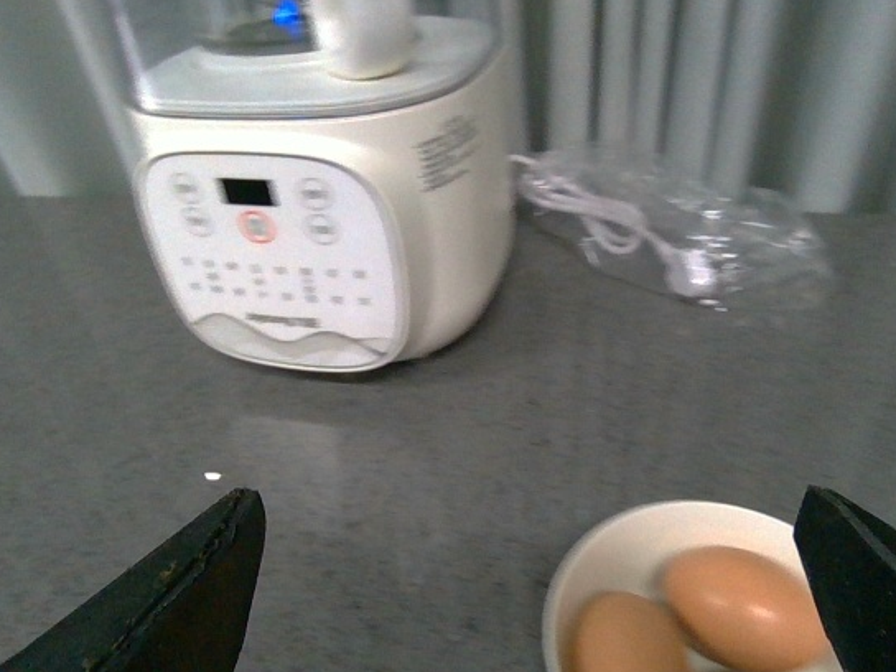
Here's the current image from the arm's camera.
Laterally, the white kitchen appliance at x=322, y=183 lies away from the gripper tips by 7.8 cm left.
From the end effector fingertips to the white bowl at x=621, y=554 it is 16.9 cm.
In the gripper's forward direction, the gap from the tips to the white kitchen appliance at x=322, y=183 measures 24.0 cm.
